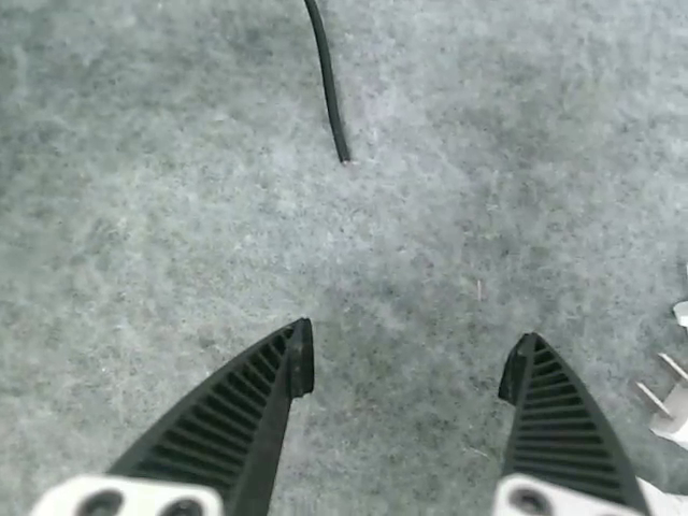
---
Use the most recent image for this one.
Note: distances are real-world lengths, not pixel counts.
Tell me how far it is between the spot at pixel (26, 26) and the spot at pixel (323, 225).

About 11.1 centimeters

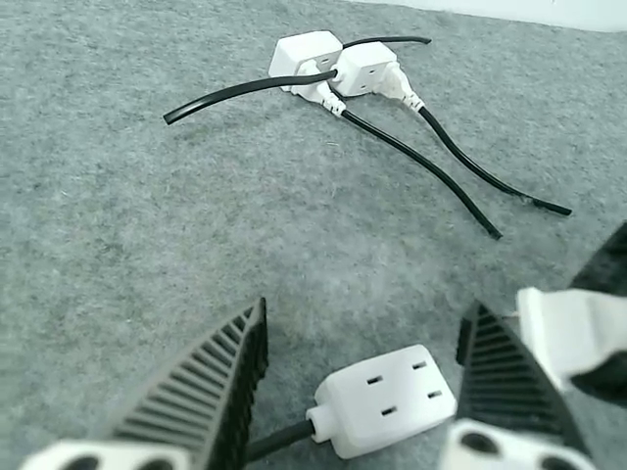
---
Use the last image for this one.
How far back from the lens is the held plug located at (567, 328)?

About 10.1 centimeters

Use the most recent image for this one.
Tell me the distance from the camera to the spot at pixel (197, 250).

About 20.8 centimeters

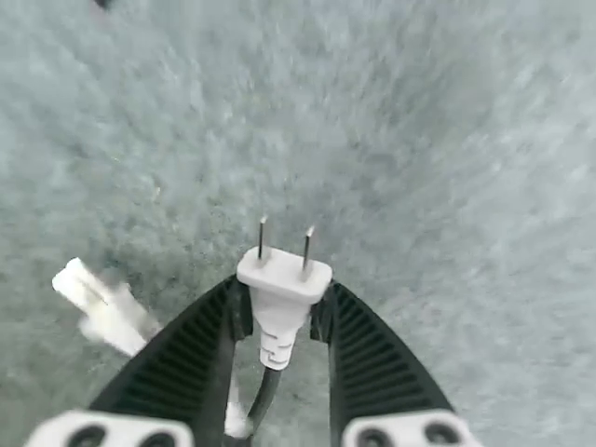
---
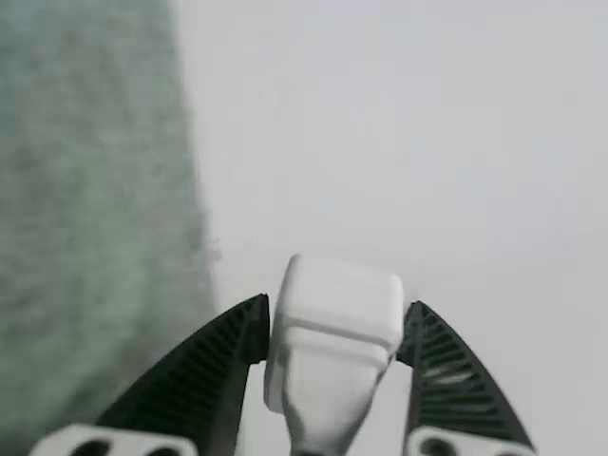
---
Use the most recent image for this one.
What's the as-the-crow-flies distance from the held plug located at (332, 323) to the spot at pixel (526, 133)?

About 20.3 centimeters

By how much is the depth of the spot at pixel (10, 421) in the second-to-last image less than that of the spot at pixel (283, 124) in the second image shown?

12.7 centimeters

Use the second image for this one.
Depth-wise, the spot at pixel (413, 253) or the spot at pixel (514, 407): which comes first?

The spot at pixel (514, 407)

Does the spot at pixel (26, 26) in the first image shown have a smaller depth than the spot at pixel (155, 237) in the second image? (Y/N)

Y

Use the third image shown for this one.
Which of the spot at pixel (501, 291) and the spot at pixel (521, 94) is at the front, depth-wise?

The spot at pixel (521, 94)

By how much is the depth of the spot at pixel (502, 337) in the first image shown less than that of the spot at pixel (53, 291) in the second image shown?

2.4 centimeters

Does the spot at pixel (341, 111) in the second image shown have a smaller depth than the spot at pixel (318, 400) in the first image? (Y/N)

N

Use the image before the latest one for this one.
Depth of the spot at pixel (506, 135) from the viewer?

About 20.3 centimeters

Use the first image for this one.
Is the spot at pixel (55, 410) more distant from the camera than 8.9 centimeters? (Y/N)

Y

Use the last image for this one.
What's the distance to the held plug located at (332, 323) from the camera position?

About 10.5 centimeters

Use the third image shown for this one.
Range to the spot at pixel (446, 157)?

About 19.4 centimeters

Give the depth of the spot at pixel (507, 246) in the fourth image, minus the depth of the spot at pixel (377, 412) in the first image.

11.6 centimeters

